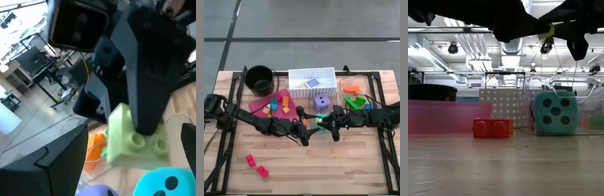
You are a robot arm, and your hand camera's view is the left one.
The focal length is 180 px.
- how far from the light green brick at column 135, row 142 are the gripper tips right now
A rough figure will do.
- Around 2 centimeters.
